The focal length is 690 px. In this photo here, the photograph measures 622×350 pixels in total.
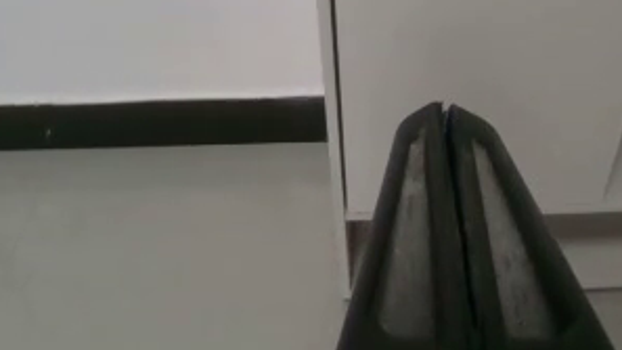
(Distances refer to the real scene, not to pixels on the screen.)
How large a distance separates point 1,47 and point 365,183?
1.634 ft

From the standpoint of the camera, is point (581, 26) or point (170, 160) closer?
point (581, 26)

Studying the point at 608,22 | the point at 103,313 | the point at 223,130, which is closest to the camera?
the point at 608,22

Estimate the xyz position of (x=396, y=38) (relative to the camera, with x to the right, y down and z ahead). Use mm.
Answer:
(61, -96, 477)

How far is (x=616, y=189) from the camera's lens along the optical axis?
63.1 cm

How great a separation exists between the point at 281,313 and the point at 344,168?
0.23 meters

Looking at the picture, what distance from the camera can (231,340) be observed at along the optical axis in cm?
71.4

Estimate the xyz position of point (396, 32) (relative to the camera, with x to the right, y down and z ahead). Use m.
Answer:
(0.060, -0.099, 0.474)

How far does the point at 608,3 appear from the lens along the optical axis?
1.512 feet

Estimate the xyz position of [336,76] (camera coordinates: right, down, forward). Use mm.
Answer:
(19, -71, 496)

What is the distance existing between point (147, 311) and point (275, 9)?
1.163 ft

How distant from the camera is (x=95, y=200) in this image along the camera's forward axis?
33.94 inches

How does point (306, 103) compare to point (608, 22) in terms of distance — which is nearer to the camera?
point (608, 22)

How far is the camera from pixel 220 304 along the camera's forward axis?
2.444ft

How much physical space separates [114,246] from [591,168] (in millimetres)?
527

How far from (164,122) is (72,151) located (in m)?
0.13

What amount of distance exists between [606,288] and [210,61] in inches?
20.41

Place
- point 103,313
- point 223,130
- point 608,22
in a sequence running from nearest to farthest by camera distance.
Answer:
point 608,22
point 103,313
point 223,130

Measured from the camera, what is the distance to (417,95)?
0.51 meters

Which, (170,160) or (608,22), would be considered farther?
(170,160)

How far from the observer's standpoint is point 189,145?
0.91 meters

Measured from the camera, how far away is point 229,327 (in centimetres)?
72.4

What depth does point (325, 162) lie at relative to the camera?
872 millimetres
